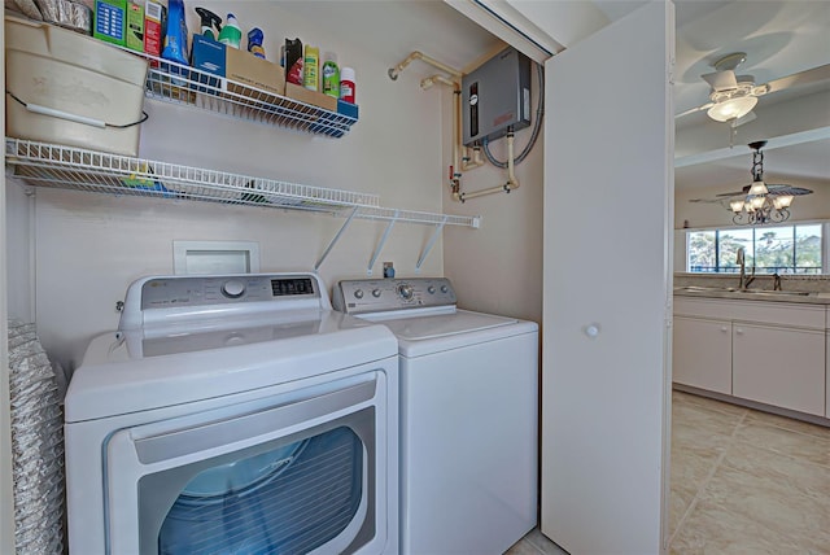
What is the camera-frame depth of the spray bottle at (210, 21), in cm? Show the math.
Edge pixels: (206, 8), (215, 40)
True span parallel to the image plane ≈ 12.3 cm
Apparent span = √((215 - 206)² + (40 - 8)²) = 33 px
Focal length ≈ 340 px
Distance from the camera = focal length × true span / apparent span = 340 × 12.3 / 33 = 126.7 cm
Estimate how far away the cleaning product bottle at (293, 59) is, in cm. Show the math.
Edge pixels: (296, 37), (296, 85)
True span parallel to the image plane ≈ 20.2 cm
Apparent span = 85 - 37 = 48 px
Distance from the camera = focal length × true span / apparent span = 340 × 20.2 / 48 = 143.1 cm
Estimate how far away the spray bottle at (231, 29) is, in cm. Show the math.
Edge pixels: (231, 13), (231, 47)
True span parallel to the image plane ≈ 12.5 cm
Apparent span = 47 - 13 = 34 px
Distance from the camera = focal length × true span / apparent span = 340 × 12.5 / 34 = 125.0 cm
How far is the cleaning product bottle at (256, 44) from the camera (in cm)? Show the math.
Edge pixels: (256, 27), (257, 57)
True span parallel to the image plane ≈ 12.2 cm
Apparent span = √((257 - 256)² + (57 - 27)²) = 30 px
Distance from the camera = focal length × true span / apparent span = 340 × 12.2 / 30 = 138.3 cm
